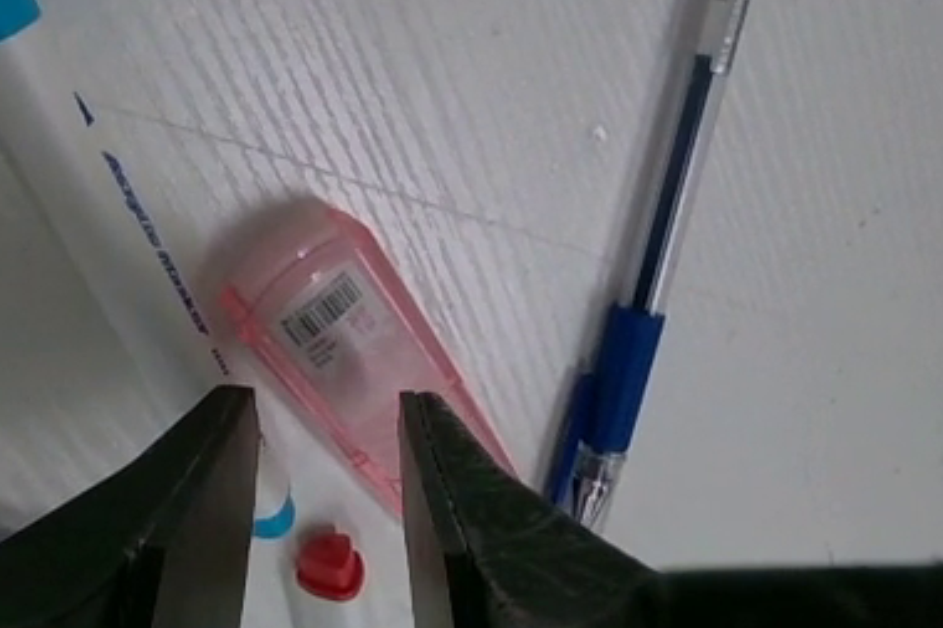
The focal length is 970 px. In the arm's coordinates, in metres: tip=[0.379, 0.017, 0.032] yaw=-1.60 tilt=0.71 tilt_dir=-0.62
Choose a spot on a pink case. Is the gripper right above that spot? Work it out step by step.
Pink case: at (318, 301)
Spot straight below the gripper: (302, 387)
Gap right in the image ≈ 0.002 m
Gap up in the image ≈ 0.014 m
Image right, in the arm's axes = (cos(yaw), sin(yaw)) = (cos(-1.60), sin(-1.60)) = (-0.029, -1.000)
Image up, in the arm's axes = (-sin(yaw), cos(yaw)) = (1.000, -0.029)
Move = gap right · image right + gap up · image up = 0.002 · (-0.029, -1.000) + 0.014 · (1.000, -0.029) = (0.014, -0.002) m
New position = tip + move = (0.379, 0.017) + (0.014, -0.002) = (0.393, 0.015) m
Length of the move = √(0.014² + (-0.002)²) = 0.014 m
Lined up (within 0.02 m)? 0.014 < 0.02, so yes
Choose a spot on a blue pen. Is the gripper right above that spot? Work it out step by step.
Blue pen: at (606, 398)
Spot straight below the gripper: (302, 387)
Gap right in the image ≈ 0.067 m
Gap up in the image ≈ -0.018 m
Image right, in the arm's axes = (cos(yaw), sin(yaw)) = (cos(-1.60), sin(-1.60)) = (-0.029, -1.000)
Image up, in the arm's axes = (-sin(yaw), cos(yaw)) = (1.000, -0.029)
Move = gap right · image right + gap up · image up = 0.067 · (-0.029, -1.000) + (-0.018) · (1.000, -0.029) = (-0.020, -0.066) m
New position = tip + move = (0.379, 0.017) + (-0.020, -0.066) = (0.359, -0.049) m
Length of the move = √((-0.020)² + (-0.066)²) = 0.069 m
Lined up (within 0.02 m)? 0.069 ≥ 0.02, so no
